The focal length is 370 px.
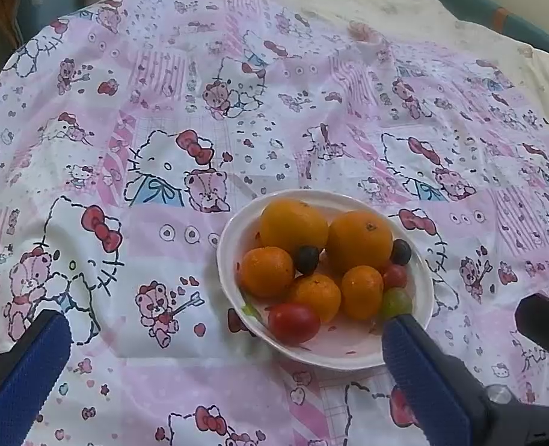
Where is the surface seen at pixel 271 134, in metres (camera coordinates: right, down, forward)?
(-0.002, -0.106, 0.436)

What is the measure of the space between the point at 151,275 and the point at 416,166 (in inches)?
14.53

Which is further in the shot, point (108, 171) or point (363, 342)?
point (108, 171)

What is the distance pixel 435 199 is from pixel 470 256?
0.087 m

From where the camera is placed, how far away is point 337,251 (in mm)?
324

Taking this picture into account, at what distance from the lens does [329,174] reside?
42.8 cm

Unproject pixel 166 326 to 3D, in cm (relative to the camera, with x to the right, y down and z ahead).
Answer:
(-7.6, 7.5, 25.1)

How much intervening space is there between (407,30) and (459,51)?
7.42 inches

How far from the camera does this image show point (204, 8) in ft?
2.090

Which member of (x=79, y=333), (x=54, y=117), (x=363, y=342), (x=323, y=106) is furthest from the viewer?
(x=323, y=106)

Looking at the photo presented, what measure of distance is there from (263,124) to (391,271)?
0.783 ft

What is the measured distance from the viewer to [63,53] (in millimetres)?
392

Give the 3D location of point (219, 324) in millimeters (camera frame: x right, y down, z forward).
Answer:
(-40, 76, 268)

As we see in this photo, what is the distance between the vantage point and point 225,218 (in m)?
0.346

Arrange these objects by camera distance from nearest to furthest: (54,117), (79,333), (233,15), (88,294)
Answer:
(79,333) < (88,294) < (54,117) < (233,15)

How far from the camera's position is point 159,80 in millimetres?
476

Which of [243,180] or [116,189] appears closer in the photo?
[116,189]

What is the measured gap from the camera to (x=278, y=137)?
0.434 meters

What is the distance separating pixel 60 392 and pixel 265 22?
726mm

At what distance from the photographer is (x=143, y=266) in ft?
0.918

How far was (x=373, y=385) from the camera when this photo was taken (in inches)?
10.45

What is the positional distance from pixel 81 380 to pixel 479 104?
0.801 meters

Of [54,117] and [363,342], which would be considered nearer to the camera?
[363,342]
